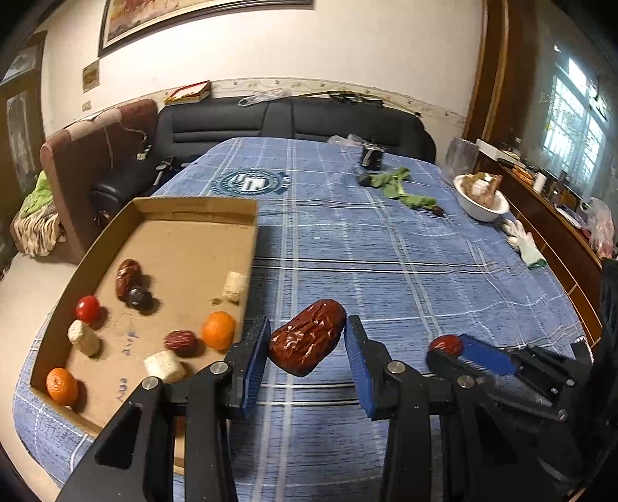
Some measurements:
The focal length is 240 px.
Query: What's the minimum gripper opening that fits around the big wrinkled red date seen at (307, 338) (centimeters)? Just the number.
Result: 2.4
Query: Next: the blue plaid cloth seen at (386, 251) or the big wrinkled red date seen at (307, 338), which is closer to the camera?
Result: big wrinkled red date
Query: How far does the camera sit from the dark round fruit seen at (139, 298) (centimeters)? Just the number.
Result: 18.3
